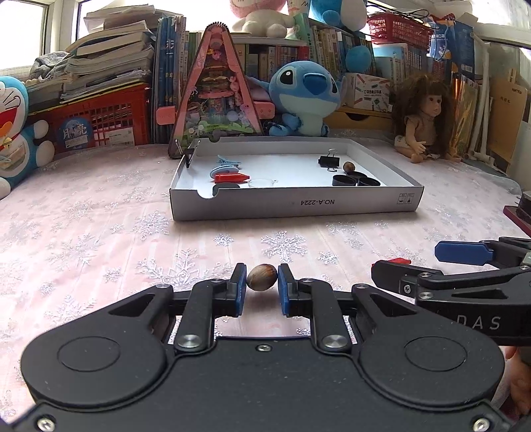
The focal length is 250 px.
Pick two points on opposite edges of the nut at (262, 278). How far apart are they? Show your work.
True size: about 1.8 cm
Endpoints: (262, 264), (262, 291)
Size in the image = 291 - 264 = 27 px
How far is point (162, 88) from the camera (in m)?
0.450
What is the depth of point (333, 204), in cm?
25.4
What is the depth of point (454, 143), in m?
0.617
